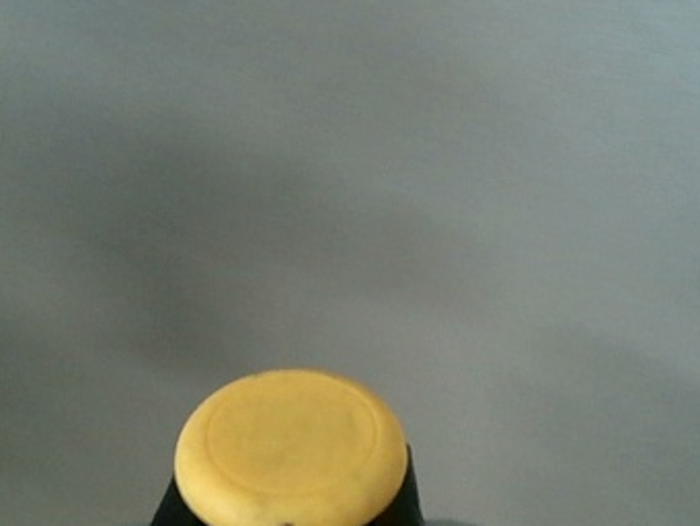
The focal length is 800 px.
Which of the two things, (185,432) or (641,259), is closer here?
(185,432)

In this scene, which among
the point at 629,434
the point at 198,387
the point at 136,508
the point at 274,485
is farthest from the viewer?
the point at 136,508

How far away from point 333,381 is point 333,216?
136 millimetres

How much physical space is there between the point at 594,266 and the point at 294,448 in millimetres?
164

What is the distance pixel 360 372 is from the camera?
0.292 m

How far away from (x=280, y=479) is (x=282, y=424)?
1.2 centimetres

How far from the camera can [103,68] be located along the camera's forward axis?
272 mm

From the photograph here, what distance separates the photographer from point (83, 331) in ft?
1.007

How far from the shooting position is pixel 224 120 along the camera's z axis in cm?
27.2

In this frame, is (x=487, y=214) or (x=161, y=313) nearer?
(x=487, y=214)

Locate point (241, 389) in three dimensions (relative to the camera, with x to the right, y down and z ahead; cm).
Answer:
(-2.0, 2.2, 14.5)

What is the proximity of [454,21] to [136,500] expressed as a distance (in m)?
0.223

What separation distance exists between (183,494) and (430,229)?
158mm

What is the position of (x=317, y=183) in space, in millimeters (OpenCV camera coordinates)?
(-11, -28, 273)

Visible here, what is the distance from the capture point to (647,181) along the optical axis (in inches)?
10.06

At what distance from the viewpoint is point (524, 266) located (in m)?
0.271

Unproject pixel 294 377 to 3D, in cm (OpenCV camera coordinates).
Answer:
(-1.0, 2.1, 14.7)

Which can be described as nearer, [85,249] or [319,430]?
[319,430]

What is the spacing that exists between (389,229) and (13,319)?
0.152 m

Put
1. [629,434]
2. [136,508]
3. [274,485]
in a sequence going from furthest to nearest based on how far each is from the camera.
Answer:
[136,508], [629,434], [274,485]

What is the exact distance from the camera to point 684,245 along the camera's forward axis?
0.260 meters

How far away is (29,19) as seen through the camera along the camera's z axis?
26.8 cm

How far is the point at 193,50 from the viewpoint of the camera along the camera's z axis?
266 millimetres
